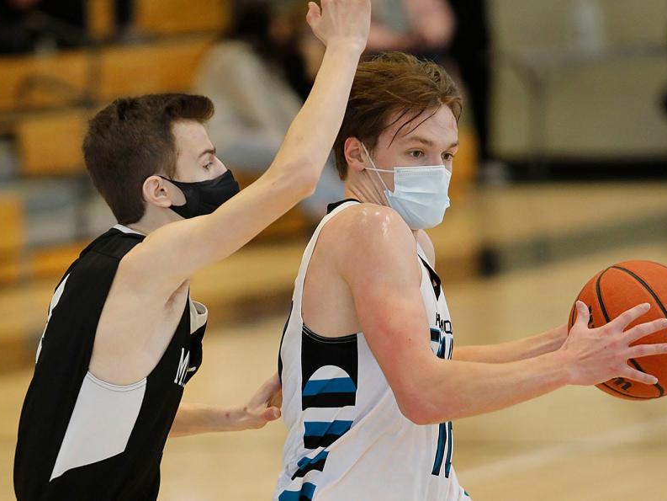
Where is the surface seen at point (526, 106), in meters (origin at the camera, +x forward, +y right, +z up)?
(26.48, 2.00, 1.49)

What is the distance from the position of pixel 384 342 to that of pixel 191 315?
0.89 m

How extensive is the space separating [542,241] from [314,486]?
14.3 m

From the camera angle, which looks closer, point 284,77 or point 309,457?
point 309,457

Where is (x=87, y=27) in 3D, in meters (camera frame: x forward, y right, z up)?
(21.18, -2.04, 1.85)

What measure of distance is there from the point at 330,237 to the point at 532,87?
2171 cm

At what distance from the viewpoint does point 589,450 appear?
9.41m

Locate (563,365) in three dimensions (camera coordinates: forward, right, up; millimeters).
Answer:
(4171, 375, -187)

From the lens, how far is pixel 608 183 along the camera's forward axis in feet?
82.8

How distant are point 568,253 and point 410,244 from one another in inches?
522

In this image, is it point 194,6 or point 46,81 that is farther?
point 194,6

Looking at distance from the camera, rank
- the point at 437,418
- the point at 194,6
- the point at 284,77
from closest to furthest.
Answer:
the point at 437,418 < the point at 284,77 < the point at 194,6

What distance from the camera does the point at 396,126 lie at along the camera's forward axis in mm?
4855

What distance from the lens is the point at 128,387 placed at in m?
4.73

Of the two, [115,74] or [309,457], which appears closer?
[309,457]

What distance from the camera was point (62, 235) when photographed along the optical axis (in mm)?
18535

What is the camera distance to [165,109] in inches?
199

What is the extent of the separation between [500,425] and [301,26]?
35.1 feet

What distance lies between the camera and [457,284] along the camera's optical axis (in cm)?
1580

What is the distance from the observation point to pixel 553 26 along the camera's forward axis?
2626cm

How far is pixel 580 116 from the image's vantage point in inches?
1021

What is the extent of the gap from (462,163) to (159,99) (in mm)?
19009

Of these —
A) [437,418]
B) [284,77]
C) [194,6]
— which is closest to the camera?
[437,418]
